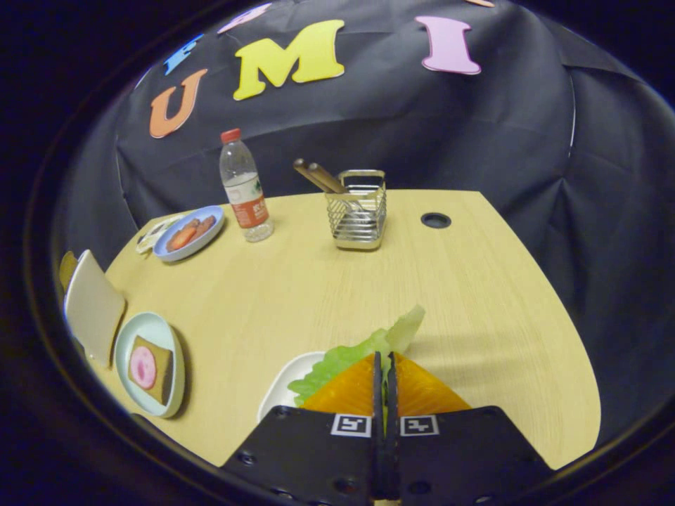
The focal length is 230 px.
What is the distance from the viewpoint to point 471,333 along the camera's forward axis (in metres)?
0.201

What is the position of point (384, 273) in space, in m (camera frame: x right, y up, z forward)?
(0.064, -0.032, 0.304)

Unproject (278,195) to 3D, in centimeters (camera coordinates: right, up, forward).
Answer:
(-20.0, 21.4, 70.8)

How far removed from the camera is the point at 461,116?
1.472 ft

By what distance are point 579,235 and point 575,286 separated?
0.586 ft

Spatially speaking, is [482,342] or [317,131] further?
[317,131]

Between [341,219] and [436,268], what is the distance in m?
0.167

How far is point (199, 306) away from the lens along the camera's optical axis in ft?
0.949

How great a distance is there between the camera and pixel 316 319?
0.840 feet

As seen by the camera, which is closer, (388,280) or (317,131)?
(388,280)

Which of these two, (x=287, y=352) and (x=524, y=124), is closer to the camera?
(x=287, y=352)

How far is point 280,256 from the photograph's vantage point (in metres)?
0.375

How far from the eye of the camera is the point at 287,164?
0.639m

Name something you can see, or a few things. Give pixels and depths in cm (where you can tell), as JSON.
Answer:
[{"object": "bread", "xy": [162, 375]}, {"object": "counter", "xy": [467, 296], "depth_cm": 24.3}]

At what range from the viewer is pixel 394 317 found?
24.3 centimetres

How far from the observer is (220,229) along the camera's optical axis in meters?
0.499

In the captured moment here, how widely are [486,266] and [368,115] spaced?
535 mm

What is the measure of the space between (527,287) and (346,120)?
0.622 m
